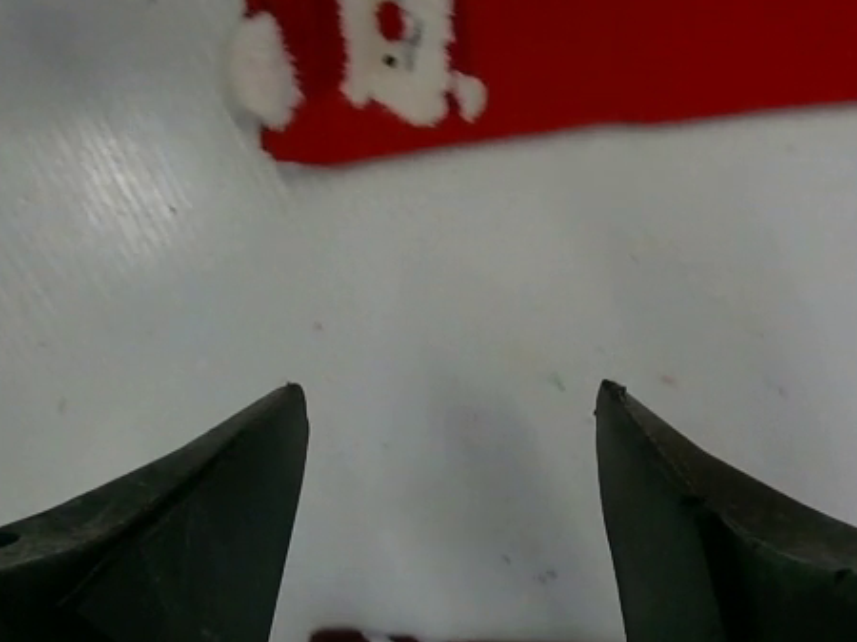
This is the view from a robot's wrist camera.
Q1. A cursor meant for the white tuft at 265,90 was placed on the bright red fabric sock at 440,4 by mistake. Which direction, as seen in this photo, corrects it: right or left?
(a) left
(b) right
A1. a

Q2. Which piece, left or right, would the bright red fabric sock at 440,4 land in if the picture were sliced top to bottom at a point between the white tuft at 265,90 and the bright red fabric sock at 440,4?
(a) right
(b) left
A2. a

